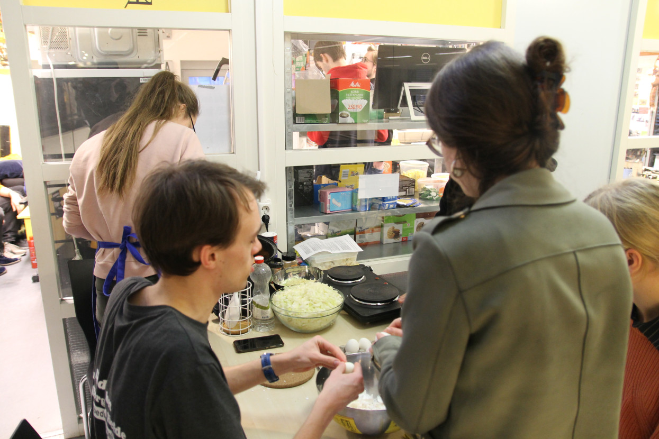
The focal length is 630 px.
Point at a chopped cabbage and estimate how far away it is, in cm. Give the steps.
Pixel: (307, 306)
Opposite edges: (273, 308), (341, 304)
Apparent size = √((341 − 273)² + (308 − 304)²) = 68 px
Physical size ≈ 22.4 cm
Distance = focal length × physical size / apparent size = 630 × 22.4 / 68 = 207.5 cm
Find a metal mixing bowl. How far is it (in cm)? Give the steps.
Pixel: (360, 414)
Opposite edges: (346, 355), (373, 434)
Apparent size = √((373 − 346)² + (434 − 355)²) = 83 px
Physical size ≈ 20.9 cm
Distance = focal length × physical size / apparent size = 630 × 20.9 / 83 = 158.6 cm
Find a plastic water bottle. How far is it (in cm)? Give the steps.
Pixel: (261, 296)
Opposite edges: (260, 256), (263, 331)
Apparent size = √((263 − 260)² + (331 − 256)²) = 75 px
Physical size ≈ 26.1 cm
Distance = focal length × physical size / apparent size = 630 × 26.1 / 75 = 219.2 cm
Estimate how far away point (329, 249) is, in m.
2.683
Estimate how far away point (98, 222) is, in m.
2.249
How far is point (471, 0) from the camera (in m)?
2.921
